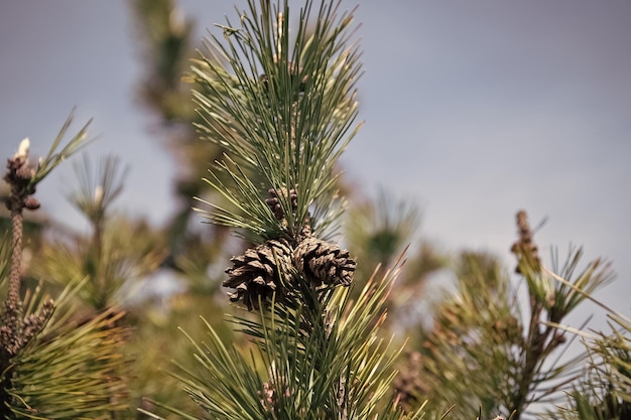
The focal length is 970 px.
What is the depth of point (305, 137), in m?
0.695
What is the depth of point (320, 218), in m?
0.729
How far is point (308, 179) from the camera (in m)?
0.684
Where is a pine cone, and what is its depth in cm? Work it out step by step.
Location: (259, 273)
Endpoints: (231, 300), (288, 244)
Span in pixels = sqrt((288 - 231)^2 + (300 - 244)^2) = 80 px
Physical span ≈ 5.2 cm
Distance = focal length * physical span / span in pixels = 970 * 5.2 / 80 = 63.0 cm
